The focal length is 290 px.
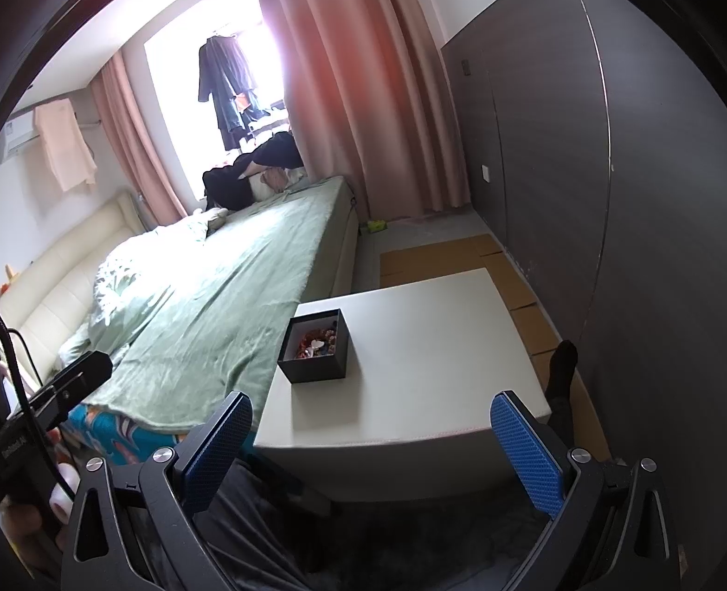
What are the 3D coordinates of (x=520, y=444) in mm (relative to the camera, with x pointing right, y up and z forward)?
(53, -50, 76)

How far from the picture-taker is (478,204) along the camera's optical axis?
1687 mm

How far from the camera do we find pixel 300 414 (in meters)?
0.40

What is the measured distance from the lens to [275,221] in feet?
4.35

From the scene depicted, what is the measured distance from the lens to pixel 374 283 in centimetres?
143.1

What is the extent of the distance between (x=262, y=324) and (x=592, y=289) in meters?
0.86

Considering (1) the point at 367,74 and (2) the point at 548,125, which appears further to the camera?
(1) the point at 367,74

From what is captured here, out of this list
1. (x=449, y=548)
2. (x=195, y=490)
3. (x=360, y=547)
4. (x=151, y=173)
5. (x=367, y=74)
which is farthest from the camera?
(x=151, y=173)

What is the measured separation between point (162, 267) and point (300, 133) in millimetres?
1130

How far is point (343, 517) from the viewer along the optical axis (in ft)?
1.88

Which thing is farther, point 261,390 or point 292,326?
point 292,326

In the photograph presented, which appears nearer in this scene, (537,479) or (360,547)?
(537,479)

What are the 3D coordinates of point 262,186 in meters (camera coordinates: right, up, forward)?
(-0.722, 0.787, 1.860)

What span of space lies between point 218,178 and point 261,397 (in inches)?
77.62

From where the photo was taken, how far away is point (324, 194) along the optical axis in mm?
1462

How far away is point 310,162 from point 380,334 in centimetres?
155.9

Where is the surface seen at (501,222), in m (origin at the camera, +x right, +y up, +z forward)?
(0.711, 0.390, 1.327)

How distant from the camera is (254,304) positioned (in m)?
0.72

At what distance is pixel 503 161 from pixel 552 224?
0.46m

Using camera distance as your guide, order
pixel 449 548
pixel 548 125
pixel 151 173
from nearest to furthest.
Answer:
pixel 449 548 < pixel 548 125 < pixel 151 173

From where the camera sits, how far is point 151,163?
1.62 meters

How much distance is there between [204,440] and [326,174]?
189.5cm

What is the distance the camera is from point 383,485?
45.9cm
